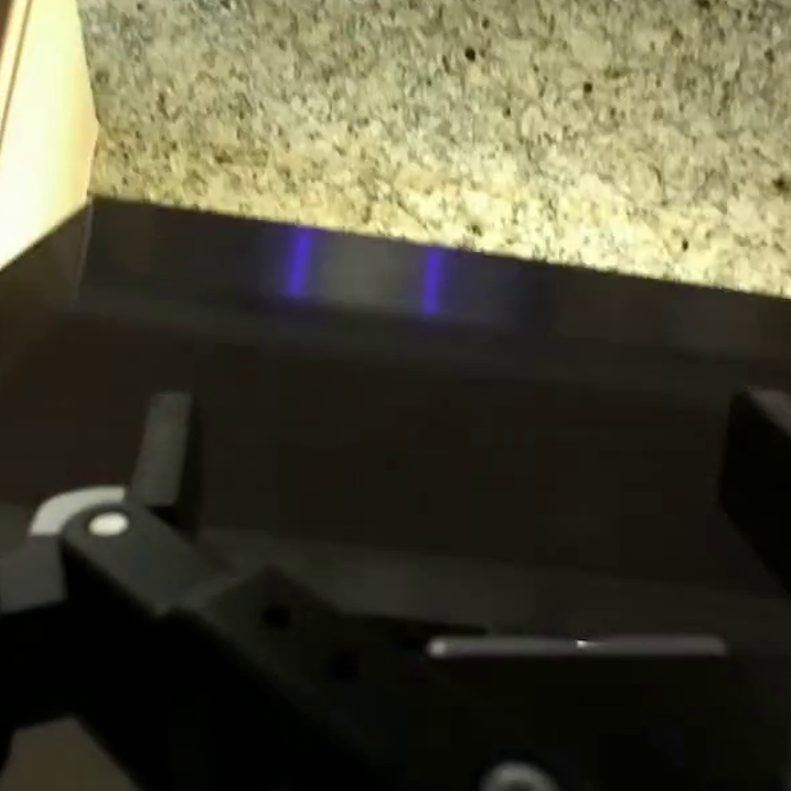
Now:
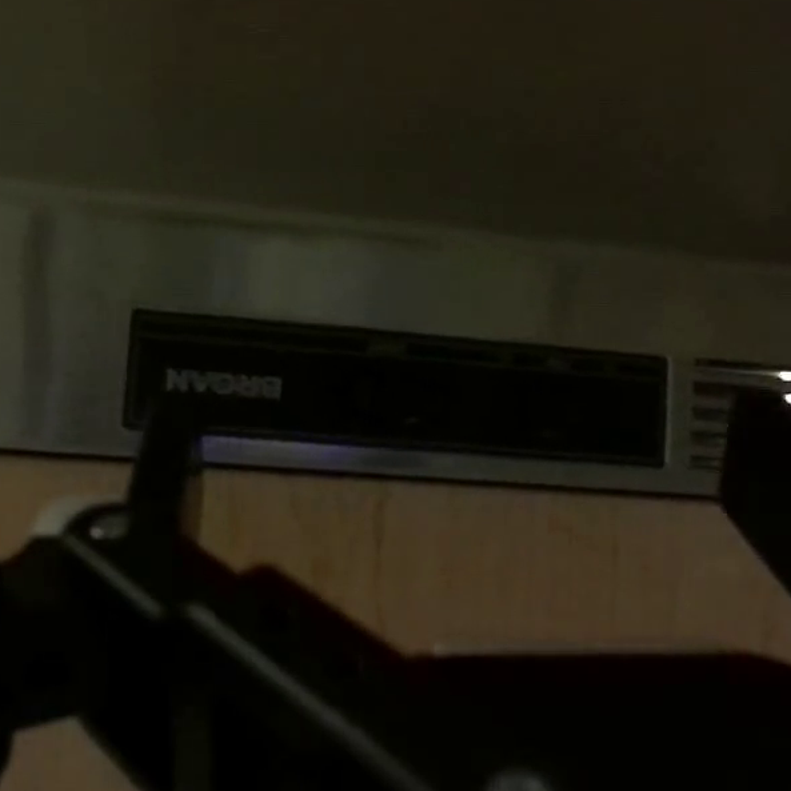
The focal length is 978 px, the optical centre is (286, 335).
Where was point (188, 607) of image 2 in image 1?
on the gripper
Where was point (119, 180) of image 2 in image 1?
hidden
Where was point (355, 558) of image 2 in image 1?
hidden
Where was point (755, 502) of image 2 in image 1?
on the gripper
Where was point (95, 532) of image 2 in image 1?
on the gripper
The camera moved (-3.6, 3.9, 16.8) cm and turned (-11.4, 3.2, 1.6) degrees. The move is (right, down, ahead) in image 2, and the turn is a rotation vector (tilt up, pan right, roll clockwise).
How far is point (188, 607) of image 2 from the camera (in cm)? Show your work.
Match in image 1: it moves with the camera, so can't triangulate
Depth ≈ 9.3 cm
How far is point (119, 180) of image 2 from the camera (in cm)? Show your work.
Match in image 1: hidden, so can't triangulate
Depth ≈ 24.4 cm
